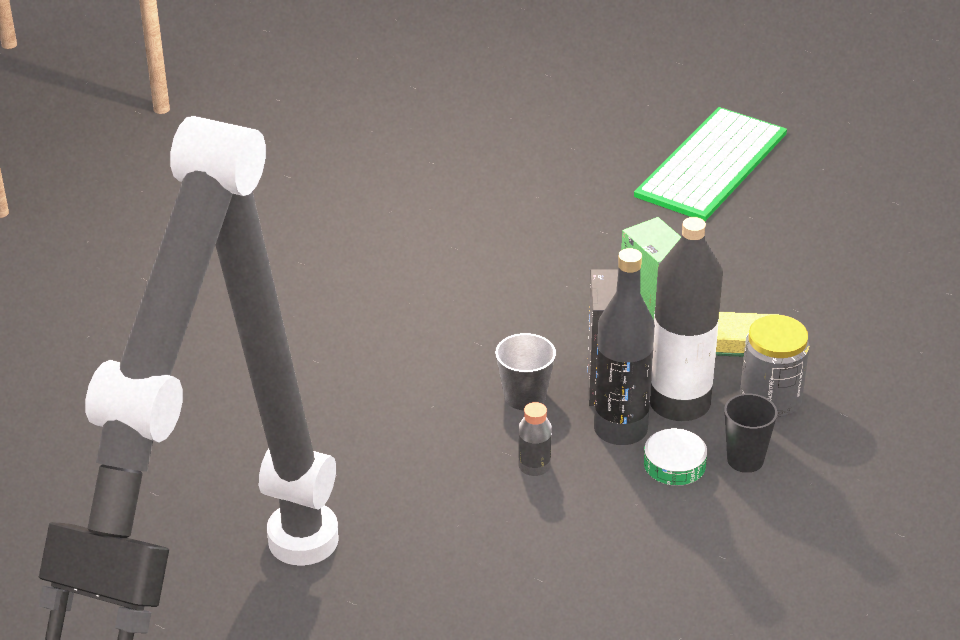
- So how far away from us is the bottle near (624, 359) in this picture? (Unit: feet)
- Somewhere near 8.4ft.
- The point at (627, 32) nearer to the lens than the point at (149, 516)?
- nope
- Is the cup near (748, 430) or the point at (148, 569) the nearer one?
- The point at (148, 569) is the nearer one.
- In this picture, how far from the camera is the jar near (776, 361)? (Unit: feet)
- 8.7ft or so.
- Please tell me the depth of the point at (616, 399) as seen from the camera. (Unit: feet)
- Around 8.6ft.
